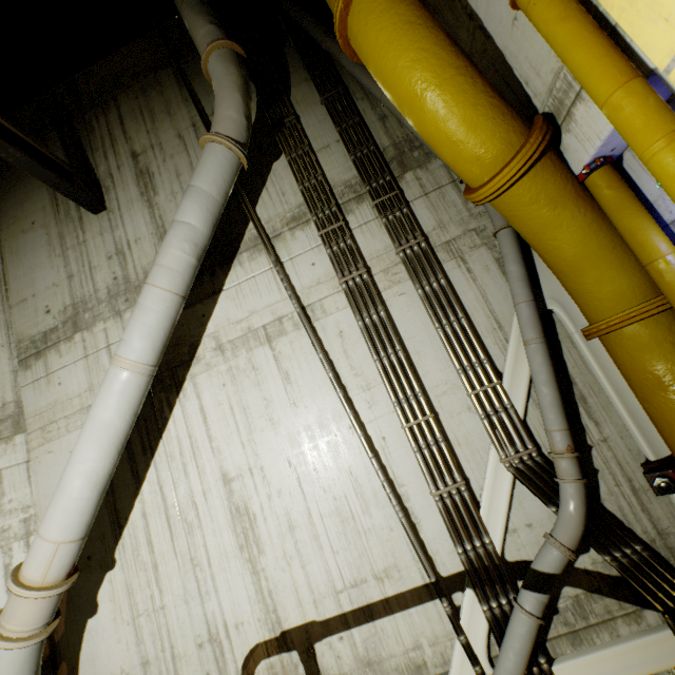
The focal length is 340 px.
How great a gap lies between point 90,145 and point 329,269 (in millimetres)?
5622

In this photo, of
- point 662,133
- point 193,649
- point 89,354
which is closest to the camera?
point 662,133

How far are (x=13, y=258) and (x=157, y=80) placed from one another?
172 inches

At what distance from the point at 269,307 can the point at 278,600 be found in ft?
12.8

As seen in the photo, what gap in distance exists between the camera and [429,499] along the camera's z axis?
4172 mm

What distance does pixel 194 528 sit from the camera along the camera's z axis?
15.3ft

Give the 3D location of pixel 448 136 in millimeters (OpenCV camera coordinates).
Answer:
(1109, -2003, 3365)

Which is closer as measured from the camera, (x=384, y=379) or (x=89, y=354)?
(x=384, y=379)

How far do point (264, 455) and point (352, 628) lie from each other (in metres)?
2.30

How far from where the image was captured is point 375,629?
4004mm

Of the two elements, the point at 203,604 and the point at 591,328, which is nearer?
the point at 591,328

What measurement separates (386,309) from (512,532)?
3.09 meters

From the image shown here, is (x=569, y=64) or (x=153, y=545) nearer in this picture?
(x=569, y=64)

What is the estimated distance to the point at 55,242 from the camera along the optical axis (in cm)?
623

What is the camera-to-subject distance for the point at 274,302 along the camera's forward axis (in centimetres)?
512

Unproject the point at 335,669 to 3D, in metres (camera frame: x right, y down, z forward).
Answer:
(-0.02, 3.94, 4.00)

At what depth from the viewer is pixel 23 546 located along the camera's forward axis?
196 inches

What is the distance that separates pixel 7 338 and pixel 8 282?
1.13 meters

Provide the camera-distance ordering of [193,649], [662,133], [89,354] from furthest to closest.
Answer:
[89,354]
[193,649]
[662,133]

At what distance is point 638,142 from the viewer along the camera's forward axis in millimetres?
2246

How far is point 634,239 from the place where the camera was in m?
3.15

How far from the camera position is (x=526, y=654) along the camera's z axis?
3.39m

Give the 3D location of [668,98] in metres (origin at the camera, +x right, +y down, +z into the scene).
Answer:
(2.71, -1.95, 2.76)
